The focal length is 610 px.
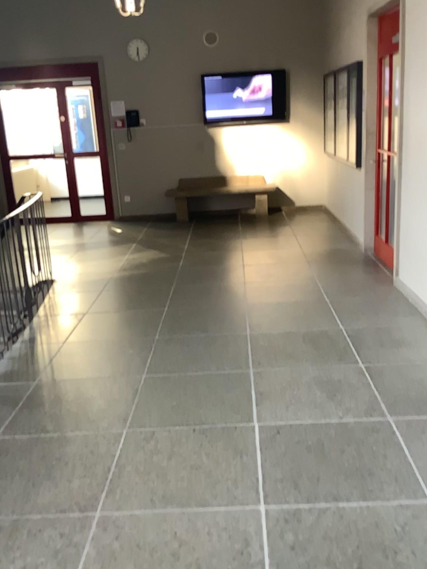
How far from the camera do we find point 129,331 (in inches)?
183

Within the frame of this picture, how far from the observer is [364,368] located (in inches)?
148

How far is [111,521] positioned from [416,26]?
3.91m

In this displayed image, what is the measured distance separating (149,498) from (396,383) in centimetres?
165

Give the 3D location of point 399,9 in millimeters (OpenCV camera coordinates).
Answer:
(1469, -2176, 4760)

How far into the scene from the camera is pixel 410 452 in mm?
2851

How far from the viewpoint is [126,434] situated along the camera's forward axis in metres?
3.17

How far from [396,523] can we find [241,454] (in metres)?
0.81

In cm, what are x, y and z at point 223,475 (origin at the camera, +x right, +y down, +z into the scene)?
(5, 87, 278)

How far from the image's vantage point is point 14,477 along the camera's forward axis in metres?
2.86

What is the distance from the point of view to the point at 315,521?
2430 millimetres

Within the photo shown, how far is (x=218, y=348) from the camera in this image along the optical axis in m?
4.24

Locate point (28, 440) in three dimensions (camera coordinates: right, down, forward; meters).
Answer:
(-0.96, 0.81, 3.18)

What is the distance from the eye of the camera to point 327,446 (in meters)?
2.95

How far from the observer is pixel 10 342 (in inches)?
173
